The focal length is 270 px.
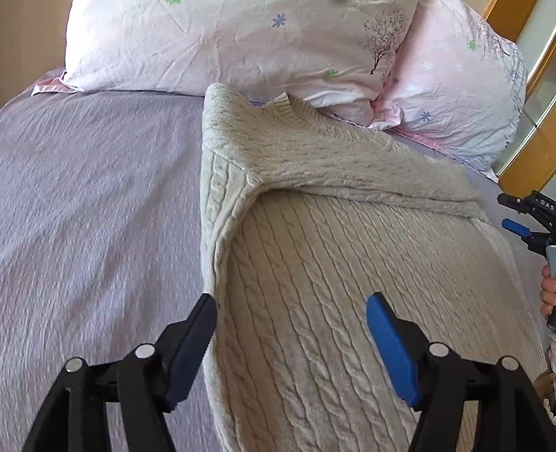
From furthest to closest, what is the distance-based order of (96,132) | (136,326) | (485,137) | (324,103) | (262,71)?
(485,137) > (324,103) > (262,71) > (96,132) > (136,326)

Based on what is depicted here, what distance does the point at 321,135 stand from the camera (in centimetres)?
33.3

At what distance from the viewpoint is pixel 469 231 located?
1.042 feet

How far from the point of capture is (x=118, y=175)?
0.622 ft

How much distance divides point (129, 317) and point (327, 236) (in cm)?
16.0

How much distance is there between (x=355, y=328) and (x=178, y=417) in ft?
0.414

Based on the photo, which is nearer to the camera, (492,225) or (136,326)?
(136,326)

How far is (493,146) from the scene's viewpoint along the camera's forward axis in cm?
47.5

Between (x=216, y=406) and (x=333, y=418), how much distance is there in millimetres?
68

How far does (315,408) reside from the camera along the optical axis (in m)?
0.125

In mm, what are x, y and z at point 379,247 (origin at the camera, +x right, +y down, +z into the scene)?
(91, 19, 229)

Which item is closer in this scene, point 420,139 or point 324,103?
point 324,103

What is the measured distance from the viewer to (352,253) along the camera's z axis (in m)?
0.214

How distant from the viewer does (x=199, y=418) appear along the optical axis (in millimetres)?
108

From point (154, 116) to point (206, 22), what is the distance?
0.122 m

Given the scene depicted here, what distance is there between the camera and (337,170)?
0.835 ft

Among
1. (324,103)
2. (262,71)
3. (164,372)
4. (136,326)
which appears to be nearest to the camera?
(164,372)

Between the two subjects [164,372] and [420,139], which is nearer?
[164,372]

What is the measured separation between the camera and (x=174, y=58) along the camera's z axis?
24.8cm

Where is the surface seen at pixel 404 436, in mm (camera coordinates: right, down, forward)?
(81, 138, 120)

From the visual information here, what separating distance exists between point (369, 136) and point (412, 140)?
0.164 meters

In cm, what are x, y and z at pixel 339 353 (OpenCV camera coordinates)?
(3.9, 8.1, 15.3)

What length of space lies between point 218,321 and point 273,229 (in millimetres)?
86
